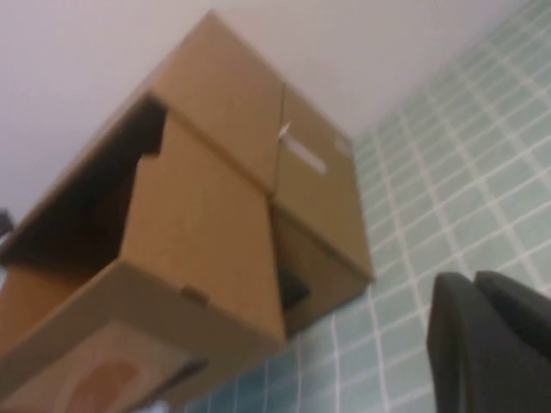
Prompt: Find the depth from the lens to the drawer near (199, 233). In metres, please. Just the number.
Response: 0.336

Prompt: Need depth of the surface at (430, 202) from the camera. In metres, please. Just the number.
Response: 0.515

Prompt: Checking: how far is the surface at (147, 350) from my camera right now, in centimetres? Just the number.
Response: 34.5

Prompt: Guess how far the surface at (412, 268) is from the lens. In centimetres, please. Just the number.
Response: 46.7

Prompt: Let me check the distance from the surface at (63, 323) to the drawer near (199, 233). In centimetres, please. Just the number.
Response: 9.9

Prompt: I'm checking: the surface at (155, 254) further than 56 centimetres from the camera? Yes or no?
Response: No

